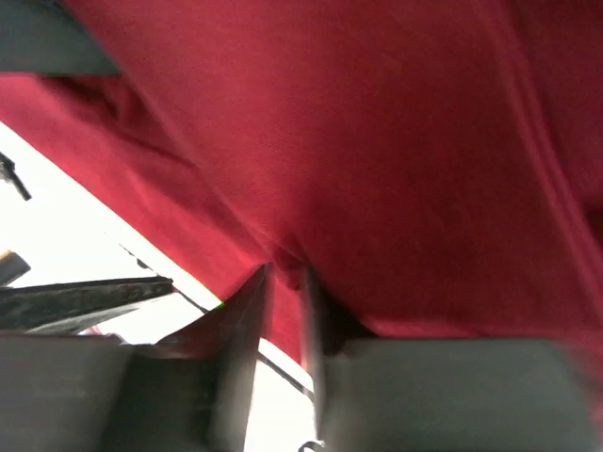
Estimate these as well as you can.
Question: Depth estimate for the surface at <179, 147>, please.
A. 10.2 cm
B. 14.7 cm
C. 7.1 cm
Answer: B

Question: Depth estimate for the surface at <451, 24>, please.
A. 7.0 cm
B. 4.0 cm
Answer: A

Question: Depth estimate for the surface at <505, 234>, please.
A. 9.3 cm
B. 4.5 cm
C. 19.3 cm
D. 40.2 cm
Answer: A

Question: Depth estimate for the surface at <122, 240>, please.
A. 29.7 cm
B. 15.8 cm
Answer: A

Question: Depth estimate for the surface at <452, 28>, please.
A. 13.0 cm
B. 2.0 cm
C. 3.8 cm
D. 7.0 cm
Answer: D

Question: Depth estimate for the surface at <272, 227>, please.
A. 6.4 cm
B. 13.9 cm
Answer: B

